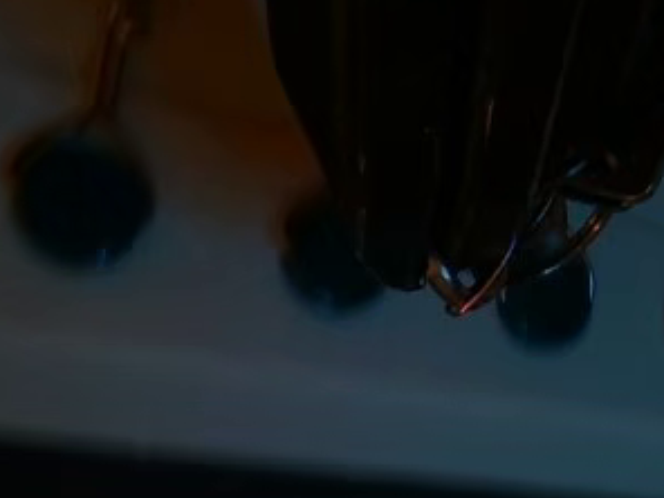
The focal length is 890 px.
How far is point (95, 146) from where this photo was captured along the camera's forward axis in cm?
13.1

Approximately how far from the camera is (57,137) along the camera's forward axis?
12.9 centimetres

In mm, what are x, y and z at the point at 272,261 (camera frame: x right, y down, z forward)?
(-9, 2, 140)

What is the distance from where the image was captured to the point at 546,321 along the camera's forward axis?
0.527ft

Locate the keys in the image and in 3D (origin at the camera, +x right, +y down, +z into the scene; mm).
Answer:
(463, 301), at (16, 7, 110)

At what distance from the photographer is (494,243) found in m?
0.09

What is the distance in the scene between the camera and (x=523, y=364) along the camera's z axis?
0.16 meters

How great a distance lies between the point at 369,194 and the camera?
8.7cm

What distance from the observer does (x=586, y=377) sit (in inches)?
6.50

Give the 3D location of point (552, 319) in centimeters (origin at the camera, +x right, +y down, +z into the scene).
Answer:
(4.0, 1.3, 16.2)

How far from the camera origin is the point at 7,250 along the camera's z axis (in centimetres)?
12.7
